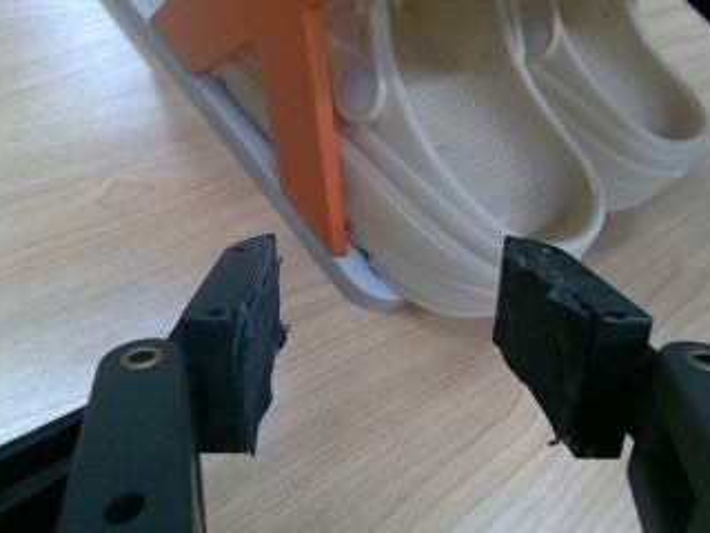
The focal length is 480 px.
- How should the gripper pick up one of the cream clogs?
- Pinch it gently by the rim or heel edge, since the material looks soft and could flex.
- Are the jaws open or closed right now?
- The gripper is open, with a clear gap between its two black jaws.
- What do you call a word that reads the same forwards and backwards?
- It's called a palindrome, like "level".
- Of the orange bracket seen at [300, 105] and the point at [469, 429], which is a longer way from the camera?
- the point at [469, 429]
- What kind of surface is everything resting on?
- It's a light surface with a wood-grain finish.
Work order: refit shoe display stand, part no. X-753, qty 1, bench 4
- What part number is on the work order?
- X-753
